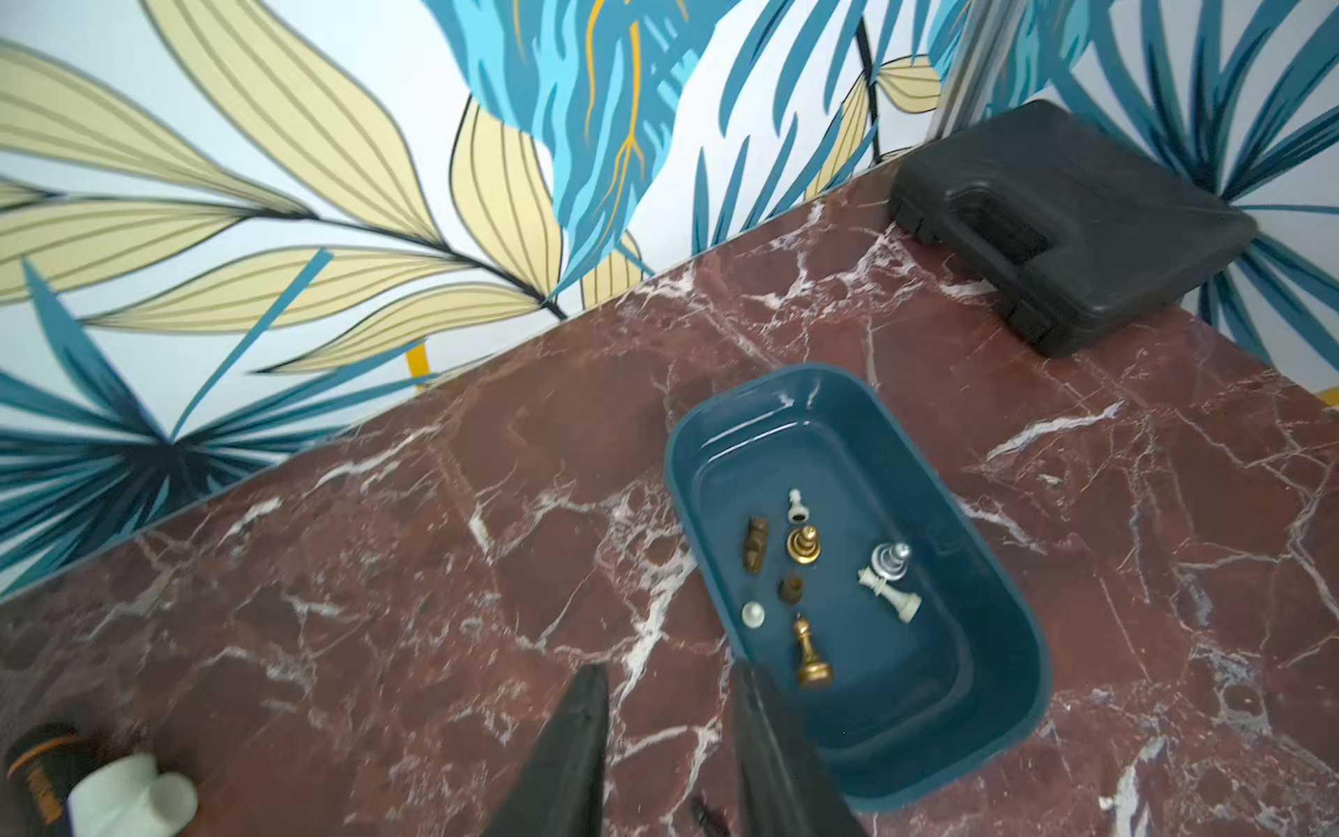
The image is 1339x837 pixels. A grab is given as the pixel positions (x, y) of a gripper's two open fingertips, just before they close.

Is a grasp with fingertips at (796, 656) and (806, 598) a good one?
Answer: No

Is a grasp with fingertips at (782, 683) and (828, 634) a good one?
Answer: No

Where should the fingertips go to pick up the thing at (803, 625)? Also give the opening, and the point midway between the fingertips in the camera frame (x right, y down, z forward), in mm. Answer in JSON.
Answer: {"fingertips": [[784, 665], [839, 669]], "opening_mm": 37, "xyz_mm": [97, 161, 319]}

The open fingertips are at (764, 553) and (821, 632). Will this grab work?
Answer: No

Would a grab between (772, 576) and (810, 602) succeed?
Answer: Yes

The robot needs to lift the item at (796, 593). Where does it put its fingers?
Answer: [[755, 606], [824, 578]]

